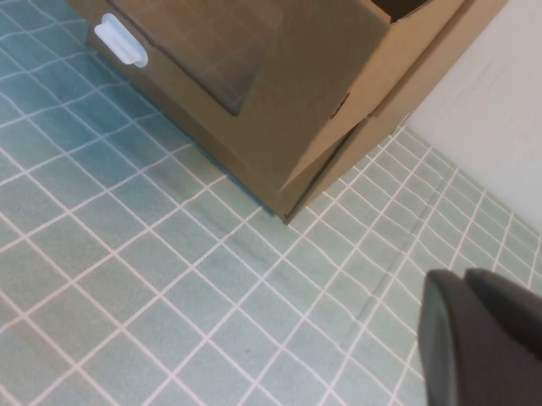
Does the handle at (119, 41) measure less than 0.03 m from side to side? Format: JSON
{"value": true}
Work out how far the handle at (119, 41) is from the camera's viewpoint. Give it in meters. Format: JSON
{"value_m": 0.300}
